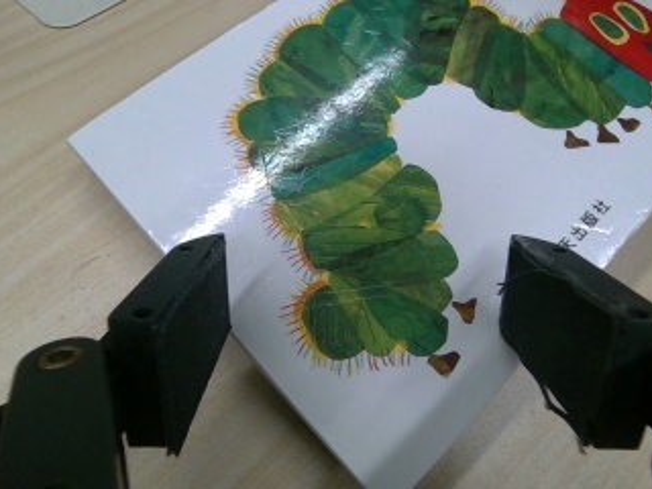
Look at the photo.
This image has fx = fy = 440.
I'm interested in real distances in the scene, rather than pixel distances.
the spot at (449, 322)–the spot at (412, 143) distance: 1.9 inches
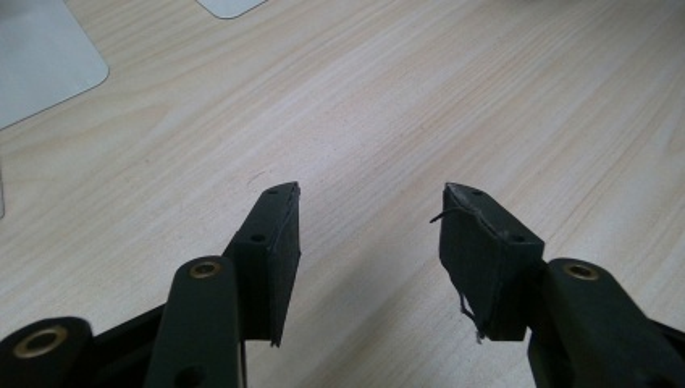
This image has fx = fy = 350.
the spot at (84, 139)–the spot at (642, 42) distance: 11.4 inches
